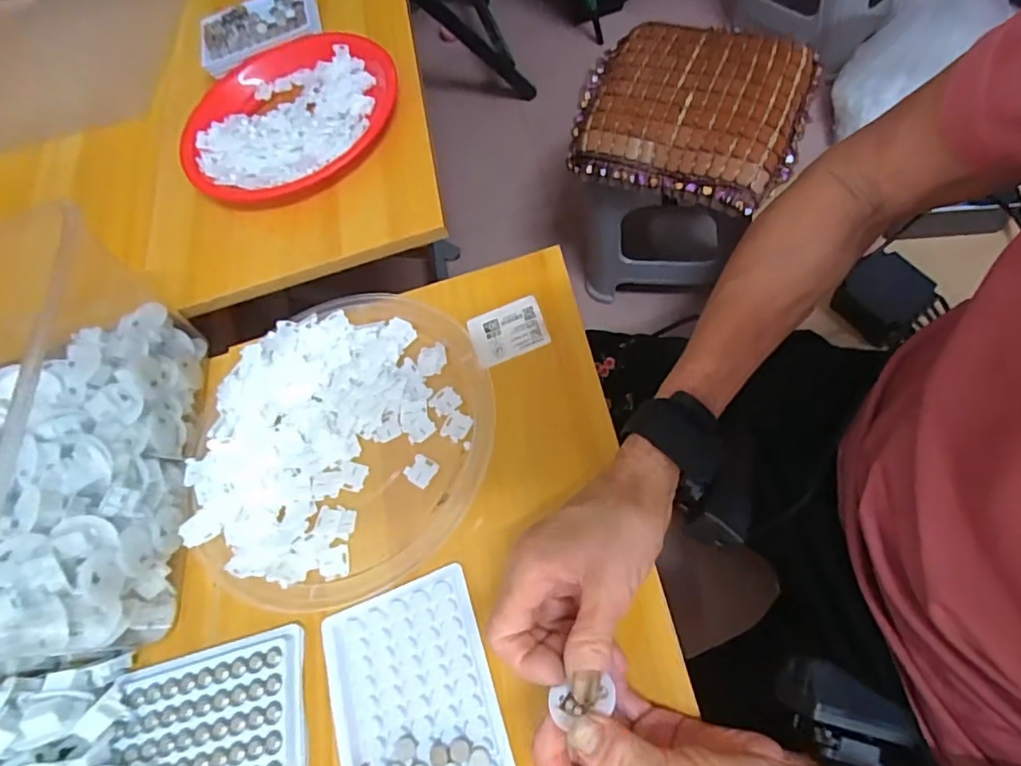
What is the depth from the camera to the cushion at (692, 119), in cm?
76.8
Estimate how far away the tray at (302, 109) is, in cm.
57.9
